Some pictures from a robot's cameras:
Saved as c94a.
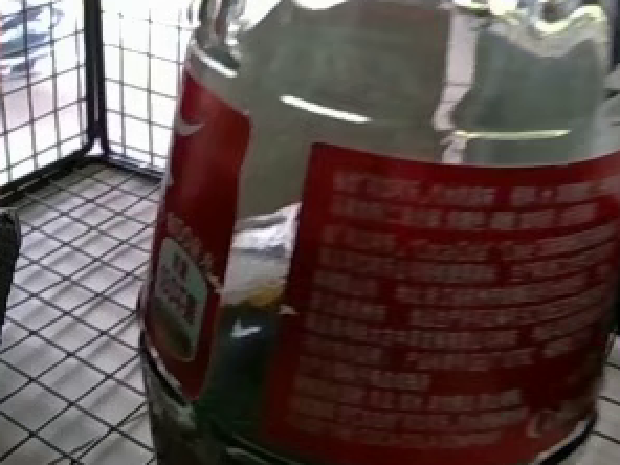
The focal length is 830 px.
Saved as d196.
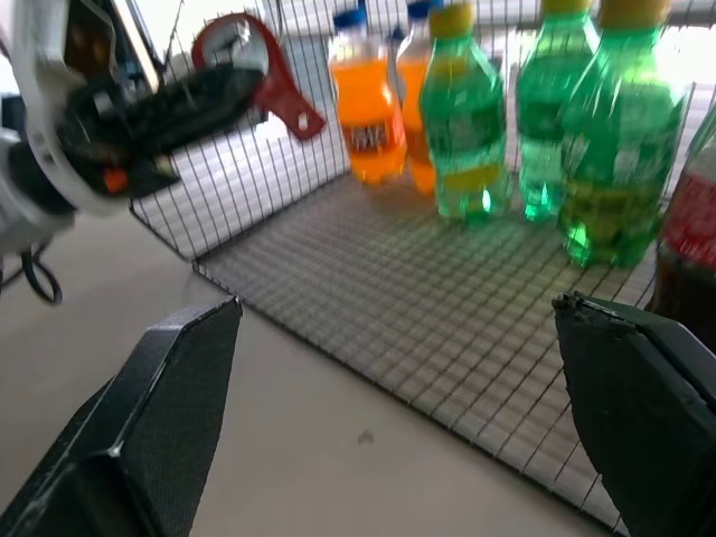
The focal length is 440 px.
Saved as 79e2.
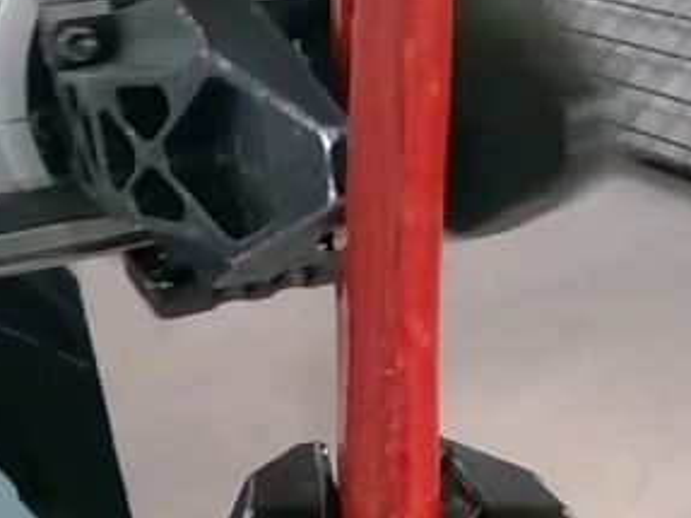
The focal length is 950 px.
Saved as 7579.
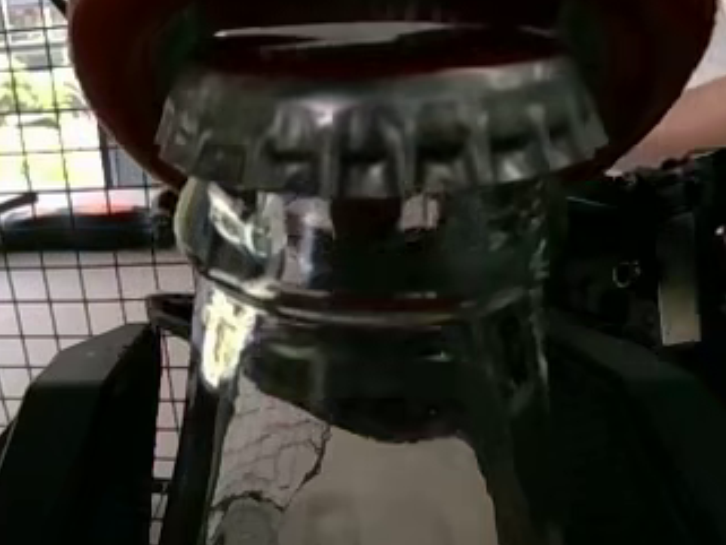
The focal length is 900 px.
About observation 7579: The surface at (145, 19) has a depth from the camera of 0.066 metres.
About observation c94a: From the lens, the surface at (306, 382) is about 0.073 metres away.
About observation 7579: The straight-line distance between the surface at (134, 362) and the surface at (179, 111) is 0.027 metres.
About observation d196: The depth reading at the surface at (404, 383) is 0.247 metres.
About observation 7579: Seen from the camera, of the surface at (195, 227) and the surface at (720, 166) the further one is the surface at (720, 166).
